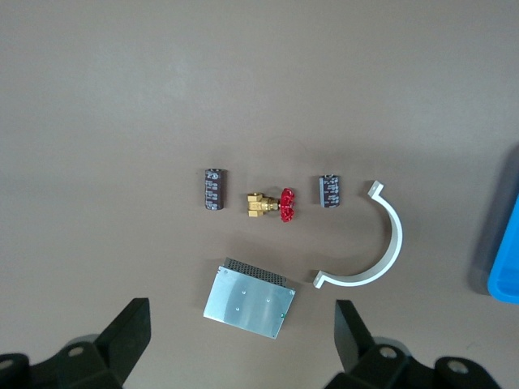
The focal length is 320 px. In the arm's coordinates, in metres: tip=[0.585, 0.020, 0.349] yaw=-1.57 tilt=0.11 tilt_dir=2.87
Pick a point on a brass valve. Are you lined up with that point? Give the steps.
Brass valve: pixel (260, 204)
Where the gripper would land: (261, 196)
Error right in the image ~ -0.001 m
Error up in the image ~ -0.012 m
Image right, in the arm's axes = (cos(yaw), sin(yaw)) = (cos(-1.57), sin(-1.57)) = (0.001, -1.000)
Image up, in the arm's axes = (-sin(yaw), cos(yaw)) = (1.000, 0.001)
Move = error right * image right + error up * image up = -0.001 * (0.001, -1.000) + (-0.012) * (1.000, 0.001) = (-0.012, 0.001) m
New position = tip + move = (0.585, 0.020) + (-0.012, 0.001) = (0.573, 0.021) m
Length of the move = sqrt((-0.012)**2 + 0.001**2) = 0.012 m
Lined up (within 0.02 m)? 0.012 < 0.02, so yes
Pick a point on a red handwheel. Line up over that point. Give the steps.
Red handwheel: pixel (287, 212)
Where the gripper would land: (261, 196)
Error right in the image ~ 0.039 m
Error up in the image ~ -0.022 m
Image right, in the arm's axes = (cos(yaw), sin(yaw)) = (cos(-1.57), sin(-1.57)) = (0.001, -1.000)
Image up, in the arm's axes = (-sin(yaw), cos(yaw)) = (1.000, 0.001)
Move = error right * image right + error up * image up = 0.039 * (0.001, -1.000) + (-0.022) * (1.000, 0.001) = (-0.022, -0.039) m
New position = tip + move = (0.585, 0.020) + (-0.022, -0.039) = (0.563, -0.019) m
Length of the move = sqrt((-0.022)**2 + (-0.039)**2) = 0.045 m
Lined up before the move (within 0.02 m)? 0.045 >= 0.02, so no
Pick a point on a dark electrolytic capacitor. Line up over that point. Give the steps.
Dark electrolytic capacitor: pixel (328, 182)
Where the gripper would land: (261, 196)
Error right in the image ~ 0.102 m
Error up in the image ~ 0.021 m
Image right, in the arm's axes = (cos(yaw), sin(yaw)) = (cos(-1.57), sin(-1.57)) = (0.001, -1.000)
Image up, in the arm's axes = (-sin(yaw), cos(yaw)) = (1.000, 0.001)
Move = error right * image right + error up * image up = 0.102 * (0.001, -1.000) + 0.021 * (1.000, 0.001) = (0.021, -0.102) m
New position = tip + move = (0.585, 0.020) + (0.021, -0.102) = (0.606, -0.082) m
Length of the move = sqrt(0.021**2 + (-0.102)**2) = 0.104 m
Lined up before the move (within 0.02 m)? 0.104 >= 0.02, so no
